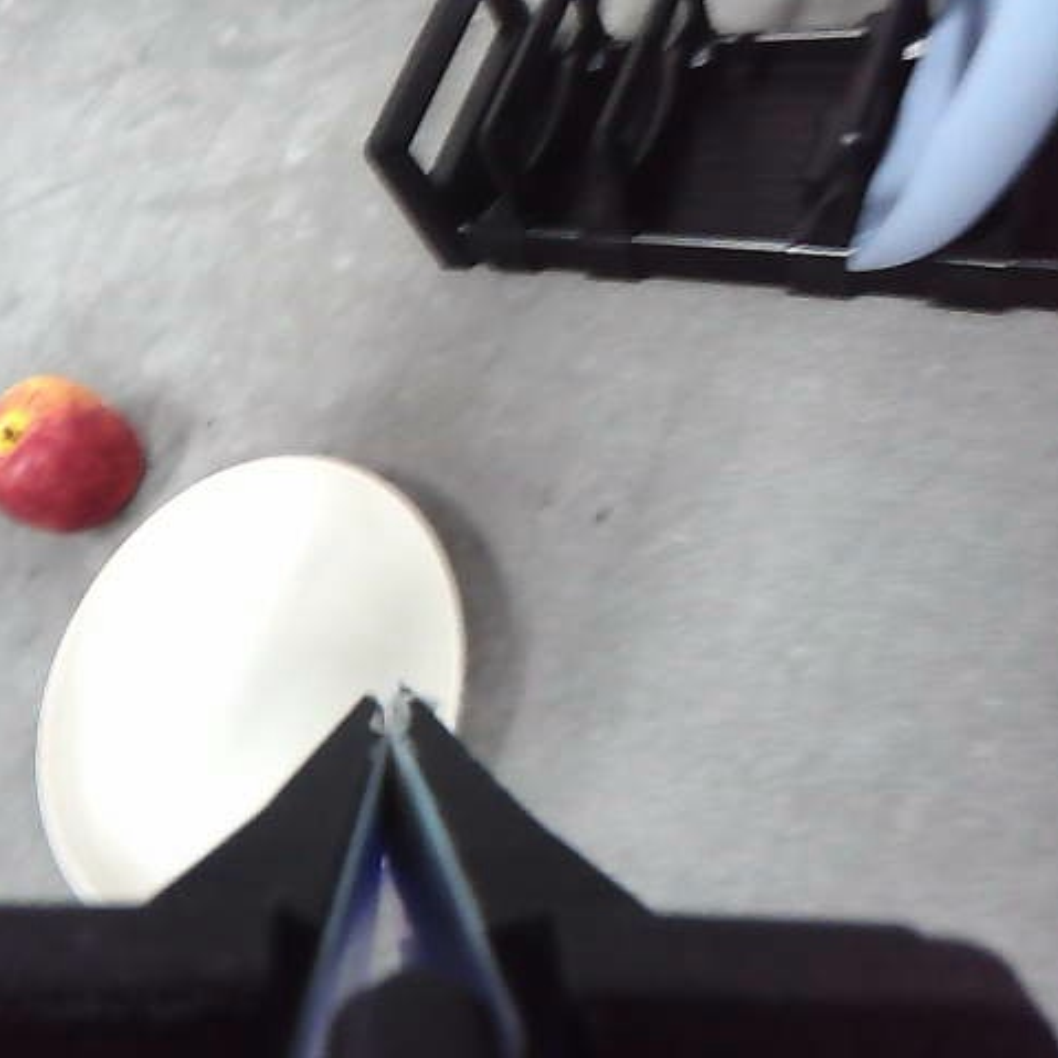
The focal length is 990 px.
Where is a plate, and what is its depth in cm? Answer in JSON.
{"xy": [288, 593], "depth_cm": 43.6}
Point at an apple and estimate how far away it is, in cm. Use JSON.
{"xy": [58, 460], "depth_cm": 46.0}
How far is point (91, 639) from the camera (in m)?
0.470
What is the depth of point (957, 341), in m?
0.347
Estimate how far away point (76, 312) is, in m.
0.592
